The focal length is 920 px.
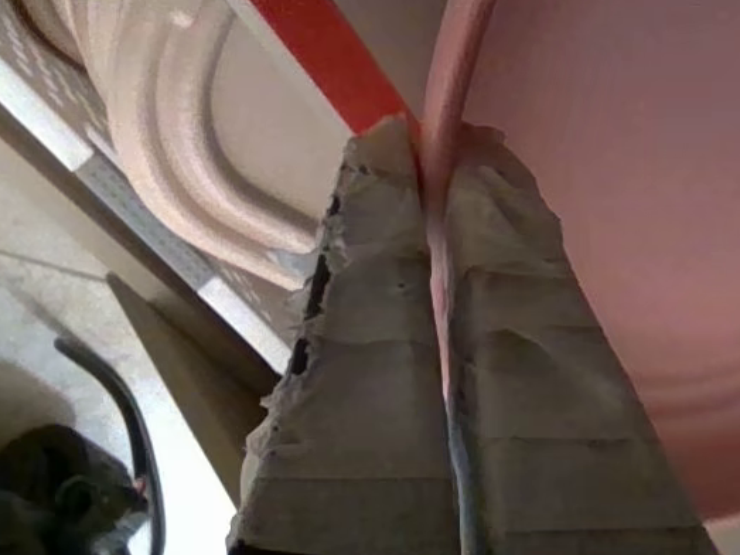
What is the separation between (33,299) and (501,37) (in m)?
0.58

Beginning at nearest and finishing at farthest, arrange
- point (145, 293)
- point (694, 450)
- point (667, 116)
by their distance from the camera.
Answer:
point (667, 116), point (694, 450), point (145, 293)

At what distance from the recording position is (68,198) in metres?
0.53

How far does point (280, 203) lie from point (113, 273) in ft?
1.20

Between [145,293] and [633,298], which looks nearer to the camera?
[633,298]

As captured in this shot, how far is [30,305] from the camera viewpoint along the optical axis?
0.65m

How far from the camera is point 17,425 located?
0.69 metres

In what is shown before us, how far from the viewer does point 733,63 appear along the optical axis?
0.16 m

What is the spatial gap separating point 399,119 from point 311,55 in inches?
0.64

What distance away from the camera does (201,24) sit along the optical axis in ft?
0.72

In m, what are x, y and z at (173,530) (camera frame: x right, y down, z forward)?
(-0.171, 0.219, 0.814)

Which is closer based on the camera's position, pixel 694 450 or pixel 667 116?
pixel 667 116

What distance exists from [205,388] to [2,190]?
0.694ft

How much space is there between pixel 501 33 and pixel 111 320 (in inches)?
23.44

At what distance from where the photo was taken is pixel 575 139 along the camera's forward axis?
0.15 metres

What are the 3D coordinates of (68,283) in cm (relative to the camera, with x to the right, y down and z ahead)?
(-21.6, 0.4, 65.9)

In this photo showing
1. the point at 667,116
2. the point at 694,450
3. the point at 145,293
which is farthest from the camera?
the point at 145,293

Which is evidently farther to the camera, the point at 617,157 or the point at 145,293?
the point at 145,293

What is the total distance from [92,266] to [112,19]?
1.515 feet

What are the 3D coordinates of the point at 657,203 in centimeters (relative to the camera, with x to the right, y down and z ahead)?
(5.3, -1.4, 17.0)

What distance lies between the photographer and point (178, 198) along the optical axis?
0.24m

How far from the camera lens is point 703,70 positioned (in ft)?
0.52

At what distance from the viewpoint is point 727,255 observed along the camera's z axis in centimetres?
18.6
